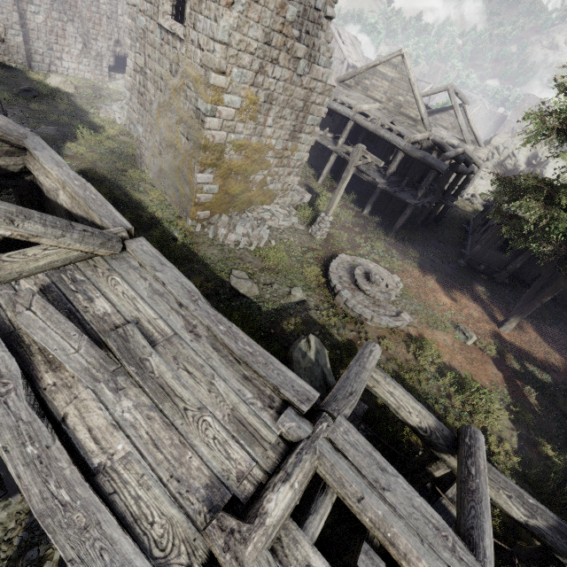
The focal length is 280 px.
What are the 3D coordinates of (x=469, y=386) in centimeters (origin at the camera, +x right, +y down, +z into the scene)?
(629, 348, 956)

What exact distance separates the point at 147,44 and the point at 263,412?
14.7 m

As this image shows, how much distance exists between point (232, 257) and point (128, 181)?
6877 mm

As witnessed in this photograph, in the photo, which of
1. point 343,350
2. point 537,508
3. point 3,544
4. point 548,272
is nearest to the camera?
point 537,508

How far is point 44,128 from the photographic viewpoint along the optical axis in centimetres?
1493

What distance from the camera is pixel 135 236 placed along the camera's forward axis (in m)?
11.0

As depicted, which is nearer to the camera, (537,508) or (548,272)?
(537,508)

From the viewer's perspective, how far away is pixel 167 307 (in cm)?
457

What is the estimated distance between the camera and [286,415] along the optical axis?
12.2 ft

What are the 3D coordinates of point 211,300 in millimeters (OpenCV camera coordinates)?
(-2461, 589, 9664)

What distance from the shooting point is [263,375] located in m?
4.09

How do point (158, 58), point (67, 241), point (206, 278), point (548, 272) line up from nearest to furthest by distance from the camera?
point (67, 241) < point (206, 278) < point (158, 58) < point (548, 272)

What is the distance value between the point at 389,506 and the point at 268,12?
41.0 ft

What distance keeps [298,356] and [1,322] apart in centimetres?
622

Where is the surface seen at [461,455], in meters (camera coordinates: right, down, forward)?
(2.96, 2.88, 4.73)

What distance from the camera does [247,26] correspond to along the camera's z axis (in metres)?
8.74

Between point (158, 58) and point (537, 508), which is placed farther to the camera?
point (158, 58)

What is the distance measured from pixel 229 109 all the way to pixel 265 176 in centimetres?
370

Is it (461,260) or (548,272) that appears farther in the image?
(461,260)

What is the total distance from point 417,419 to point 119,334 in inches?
213

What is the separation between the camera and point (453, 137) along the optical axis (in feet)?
68.8

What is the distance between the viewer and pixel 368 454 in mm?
3695

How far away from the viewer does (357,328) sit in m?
10.9
